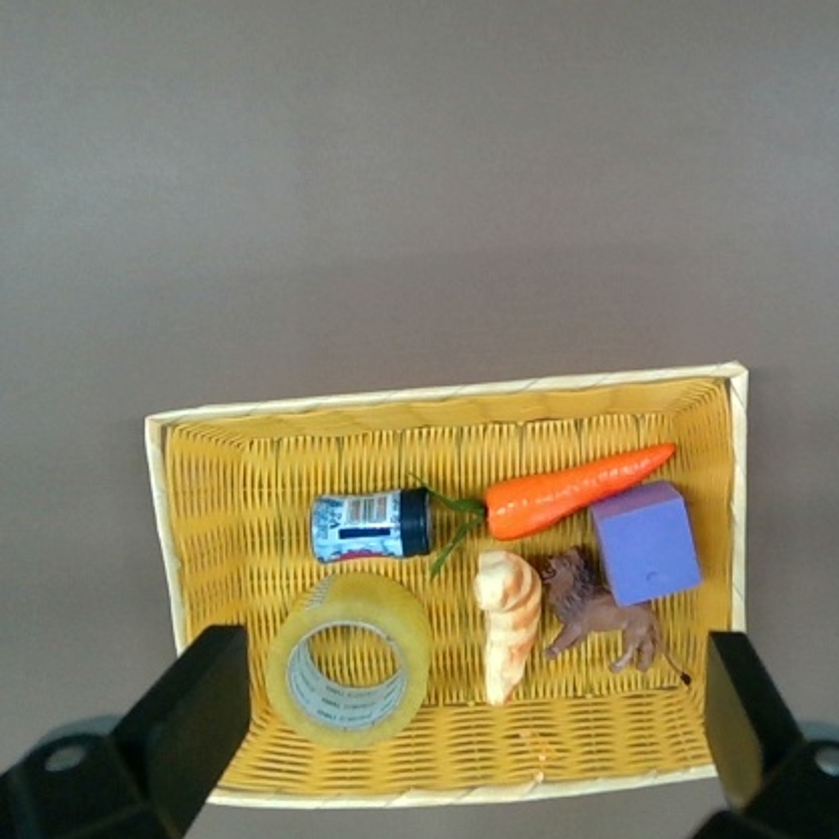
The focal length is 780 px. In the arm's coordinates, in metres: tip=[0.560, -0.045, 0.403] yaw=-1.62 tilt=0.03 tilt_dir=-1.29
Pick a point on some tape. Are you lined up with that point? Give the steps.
Tape: pixel (351, 598)
Where the gripper would land: (498, 400)
Offset right in the image ≈ -0.103 m
Offset up in the image ≈ -0.137 m
Image right, in the arm's axes = (cos(yaw), sin(yaw)) = (cos(-1.62), sin(-1.62)) = (-0.049, -0.999)
Image up, in the arm's axes = (-sin(yaw), cos(yaw)) = (0.999, -0.049)
Move = offset right * image right + offset up * image up = -0.103 * (-0.049, -0.999) + (-0.137) * (0.999, -0.049) = (-0.132, 0.110) m
Goal = tip + move = (0.560, -0.045) + (-0.132, 0.110) = (0.428, 0.065) m
Distance to move = sqrt((-0.132)^2 + 0.110^2) = 0.172 m
Lined up (within 0.02 m)? 0.172 >= 0.02, so no
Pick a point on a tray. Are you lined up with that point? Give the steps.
Tray: pixel (453, 399)
Where the gripper would land: (498, 400)
Offset right in the image ≈ -0.029 m
Offset up in the image ≈ 0.003 m
Image right, in the arm's axes = (cos(yaw), sin(yaw)) = (cos(-1.62), sin(-1.62)) = (-0.049, -0.999)
Image up, in the arm's axes = (-sin(yaw), cos(yaw)) = (0.999, -0.049)
Move = offset right * image right + offset up * image up = -0.029 * (-0.049, -0.999) + 0.003 * (0.999, -0.049) = (0.004, 0.029) m
Goal = tip + move = (0.560, -0.045) + (0.004, 0.029) = (0.564, -0.016) m
Distance to move = sqrt(0.004^2 + 0.029^2) = 0.029 m
Lined up (within 0.02 m)? 0.029 >= 0.02, so no
